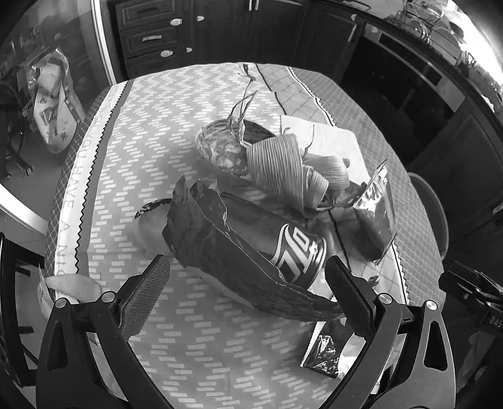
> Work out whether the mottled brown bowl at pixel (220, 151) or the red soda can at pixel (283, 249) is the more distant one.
The mottled brown bowl.
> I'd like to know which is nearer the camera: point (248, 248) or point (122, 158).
Point (248, 248).
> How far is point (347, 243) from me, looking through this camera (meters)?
Approximately 0.192 metres.
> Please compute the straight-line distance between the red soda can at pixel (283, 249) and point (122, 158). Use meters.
Approximately 0.228 metres.
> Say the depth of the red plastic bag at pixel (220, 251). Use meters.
Approximately 0.111 metres.
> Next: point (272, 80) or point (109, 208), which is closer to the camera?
Point (109, 208).
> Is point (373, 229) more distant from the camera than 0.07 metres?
Yes.
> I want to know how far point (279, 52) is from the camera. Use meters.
Approximately 1.053 metres.
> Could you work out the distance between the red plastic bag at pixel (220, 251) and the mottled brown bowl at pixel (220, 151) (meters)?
Approximately 0.147 metres.
